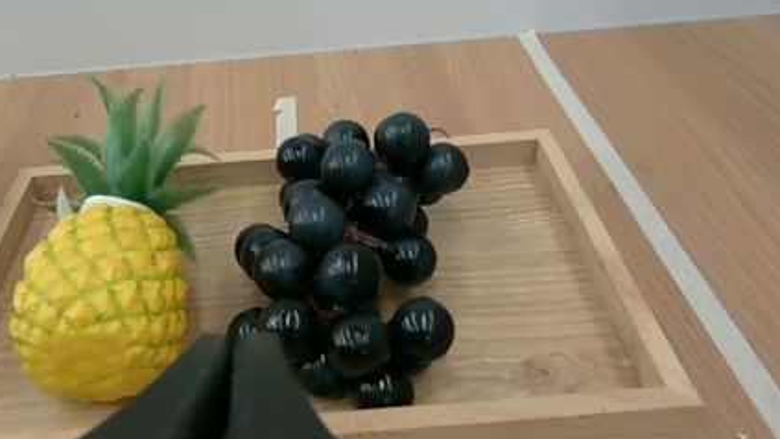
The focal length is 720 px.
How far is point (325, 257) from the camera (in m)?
0.237
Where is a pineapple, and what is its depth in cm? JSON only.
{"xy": [102, 299], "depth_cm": 22.1}
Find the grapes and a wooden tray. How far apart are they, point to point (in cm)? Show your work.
Grapes: pixel (351, 257), depth ≈ 23.0 cm
Wooden tray: pixel (609, 430), depth ≈ 22.1 cm
Gap across the image ≈ 9.6 cm
Depth gap = 23.0 − 22.1 = 0.9 cm
Total distance = √(gap across the image² + depth gap²) = √(9.6² + 0.9²) = 9.6 cm
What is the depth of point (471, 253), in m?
0.302
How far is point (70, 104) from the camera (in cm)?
45.1
